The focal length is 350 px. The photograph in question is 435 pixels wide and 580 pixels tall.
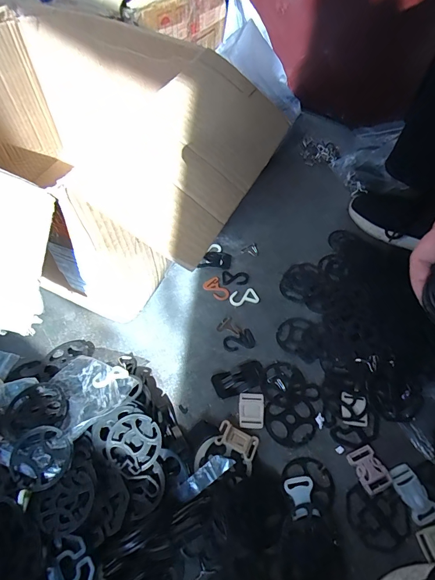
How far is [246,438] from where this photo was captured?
1.364ft

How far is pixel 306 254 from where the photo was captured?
0.583 m

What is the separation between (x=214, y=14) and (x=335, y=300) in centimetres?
62.1

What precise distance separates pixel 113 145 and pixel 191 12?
0.277 m

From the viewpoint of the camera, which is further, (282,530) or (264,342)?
(264,342)

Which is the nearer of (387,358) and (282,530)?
(282,530)

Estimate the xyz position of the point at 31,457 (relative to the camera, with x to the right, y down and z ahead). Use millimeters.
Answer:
(-193, 174, 362)

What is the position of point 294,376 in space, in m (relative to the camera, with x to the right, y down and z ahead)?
(0.104, 0.116, 0.468)

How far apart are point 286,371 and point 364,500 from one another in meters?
0.166

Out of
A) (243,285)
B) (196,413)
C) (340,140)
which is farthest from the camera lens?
(340,140)

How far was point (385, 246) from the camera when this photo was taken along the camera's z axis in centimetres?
58.7

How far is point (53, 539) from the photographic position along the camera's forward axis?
1.076 feet

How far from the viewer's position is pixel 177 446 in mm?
406

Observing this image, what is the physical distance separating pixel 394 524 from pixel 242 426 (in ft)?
0.619

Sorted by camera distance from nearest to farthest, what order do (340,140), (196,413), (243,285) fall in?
1. (196,413)
2. (243,285)
3. (340,140)

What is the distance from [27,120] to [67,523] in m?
0.653

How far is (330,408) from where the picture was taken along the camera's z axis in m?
0.443

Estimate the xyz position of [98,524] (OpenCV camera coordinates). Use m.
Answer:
(-0.117, 0.231, 0.342)

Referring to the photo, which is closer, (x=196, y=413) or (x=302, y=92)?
(x=196, y=413)

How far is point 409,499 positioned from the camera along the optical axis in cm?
38.4

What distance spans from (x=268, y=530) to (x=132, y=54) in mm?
623

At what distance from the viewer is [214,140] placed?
0.377 m

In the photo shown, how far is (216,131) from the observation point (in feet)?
1.255
